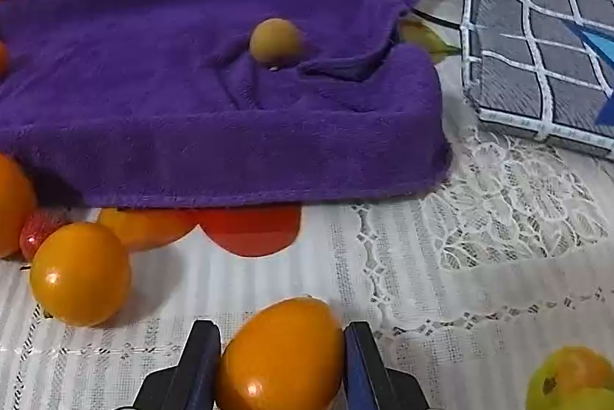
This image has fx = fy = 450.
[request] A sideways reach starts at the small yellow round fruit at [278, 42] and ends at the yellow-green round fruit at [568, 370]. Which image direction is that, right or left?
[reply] right
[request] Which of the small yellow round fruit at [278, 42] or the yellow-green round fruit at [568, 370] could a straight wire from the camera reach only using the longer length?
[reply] the small yellow round fruit
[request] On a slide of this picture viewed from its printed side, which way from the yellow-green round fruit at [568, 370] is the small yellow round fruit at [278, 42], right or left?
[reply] left
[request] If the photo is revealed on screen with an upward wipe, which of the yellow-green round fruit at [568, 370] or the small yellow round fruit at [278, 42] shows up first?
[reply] the yellow-green round fruit
